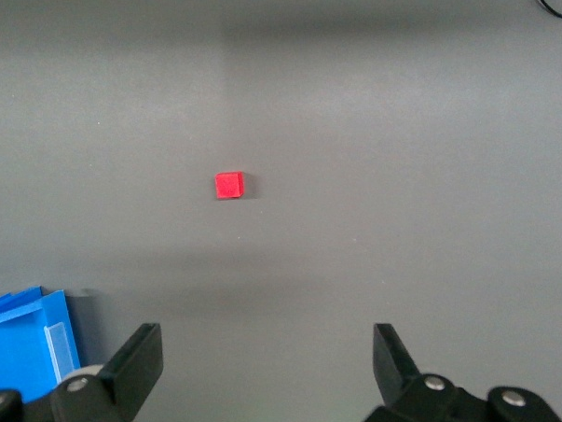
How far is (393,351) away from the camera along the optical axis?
12.3 centimetres

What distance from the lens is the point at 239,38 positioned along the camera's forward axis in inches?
21.44

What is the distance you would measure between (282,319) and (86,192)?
1.311ft

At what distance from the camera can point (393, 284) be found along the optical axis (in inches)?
23.66

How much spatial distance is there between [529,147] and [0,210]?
88.0cm

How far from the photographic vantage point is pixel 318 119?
560mm

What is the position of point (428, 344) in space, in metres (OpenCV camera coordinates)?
(0.253, 0.229, 0.616)

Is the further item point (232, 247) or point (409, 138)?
point (232, 247)

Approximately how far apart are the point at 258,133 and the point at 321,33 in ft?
0.574

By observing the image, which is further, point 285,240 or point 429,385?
point 285,240

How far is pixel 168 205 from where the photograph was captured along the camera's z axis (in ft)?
1.981

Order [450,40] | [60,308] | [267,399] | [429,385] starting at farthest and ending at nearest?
[267,399] → [60,308] → [450,40] → [429,385]

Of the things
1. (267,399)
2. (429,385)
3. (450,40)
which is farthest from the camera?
(267,399)

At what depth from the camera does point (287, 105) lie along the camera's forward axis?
55.9 cm

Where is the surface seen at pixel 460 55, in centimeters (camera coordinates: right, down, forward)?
(26.6, -23.0, 52.7)

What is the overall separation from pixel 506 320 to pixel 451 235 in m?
0.178

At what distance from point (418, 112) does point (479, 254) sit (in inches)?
9.87

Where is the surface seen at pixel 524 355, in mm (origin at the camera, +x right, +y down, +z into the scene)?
(415, 246, 607)

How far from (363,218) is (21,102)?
588 millimetres

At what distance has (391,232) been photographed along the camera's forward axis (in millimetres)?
584

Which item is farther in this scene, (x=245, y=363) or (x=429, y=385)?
(x=245, y=363)

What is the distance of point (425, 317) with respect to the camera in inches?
23.92

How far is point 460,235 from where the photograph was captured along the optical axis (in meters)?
0.577
